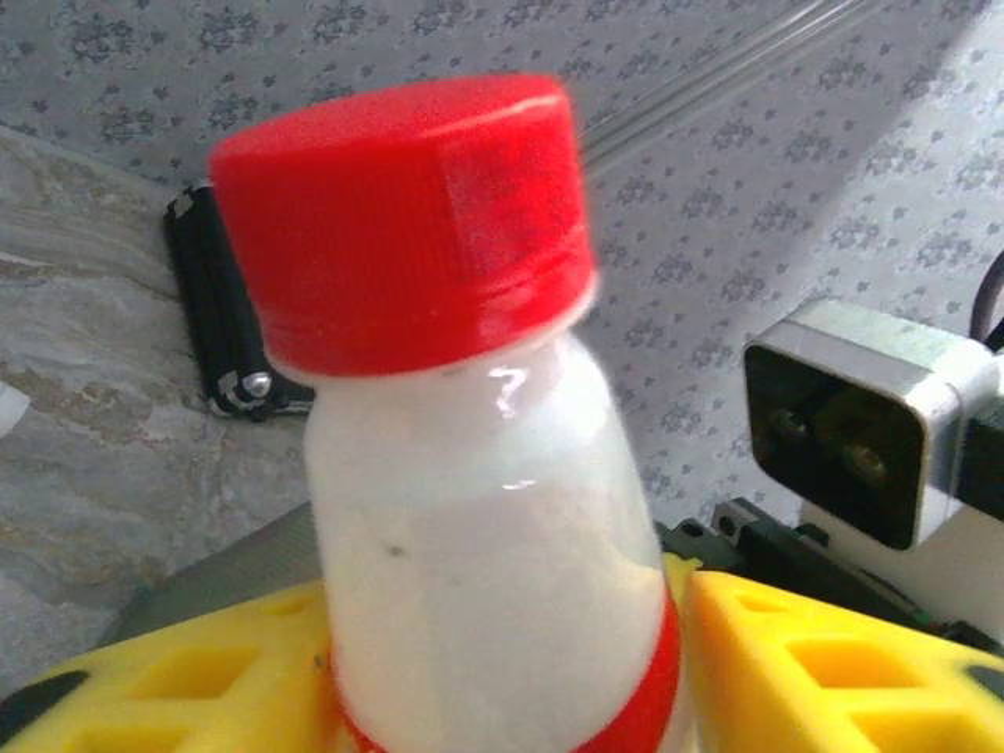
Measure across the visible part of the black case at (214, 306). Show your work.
Actual span: about 20.8 cm
Edge pixels: (166, 209), (268, 414)
Span in the image = sqrt((268 - 166)^2 + (414 - 209)^2) = 229 px
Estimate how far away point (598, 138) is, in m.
0.78
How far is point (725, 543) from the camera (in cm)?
16.6
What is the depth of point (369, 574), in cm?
6.1
